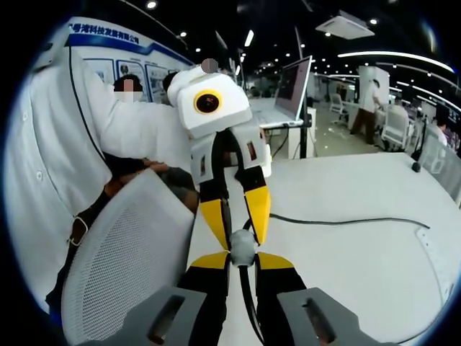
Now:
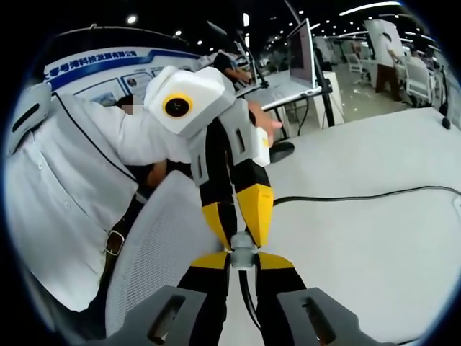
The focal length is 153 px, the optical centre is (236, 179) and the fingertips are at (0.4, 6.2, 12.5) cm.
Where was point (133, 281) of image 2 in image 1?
[92, 278]
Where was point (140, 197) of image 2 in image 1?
[108, 190]
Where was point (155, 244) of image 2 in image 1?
[117, 242]
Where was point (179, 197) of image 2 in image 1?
[147, 198]
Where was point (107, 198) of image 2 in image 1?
[82, 181]
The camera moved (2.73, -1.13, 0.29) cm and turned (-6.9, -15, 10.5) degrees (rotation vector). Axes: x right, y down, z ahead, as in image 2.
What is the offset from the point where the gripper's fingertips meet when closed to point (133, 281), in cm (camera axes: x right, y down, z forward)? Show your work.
Match in image 1: (92, 278)
Lens distortion: too large to triangulate
Estimated depth ~ 17.4 cm
Right of the camera ~ -17.7 cm
Down from the camera ~ 17.6 cm
Offset = (right, down, depth) - fingertips = (-17.7, 17.6, 17.4) - (0.4, 6.2, 12.5) = (-18.1, 11.4, 4.9) cm
Would the fingertips close on that exact spot? no
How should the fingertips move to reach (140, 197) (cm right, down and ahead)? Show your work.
Match in image 1: (108, 190)
Lens distortion: too large to triangulate
Estimated depth ~ 27.9 cm
Right of the camera ~ -20.4 cm
Down from the camera ~ 3.9 cm
Offset = (right, down, depth) - fingertips = (-20.4, 3.9, 27.9) - (0.4, 6.2, 12.5) = (-20.8, -2.3, 15.4) cm
Would the fingertips close on that exact spot? no
